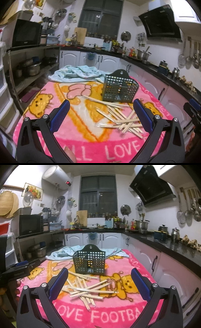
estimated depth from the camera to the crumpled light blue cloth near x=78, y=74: 22.0 inches.
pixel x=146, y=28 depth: 45.3 inches.
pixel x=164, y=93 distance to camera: 19.4 inches.
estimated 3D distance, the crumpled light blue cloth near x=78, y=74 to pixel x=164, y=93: 28.8 inches.
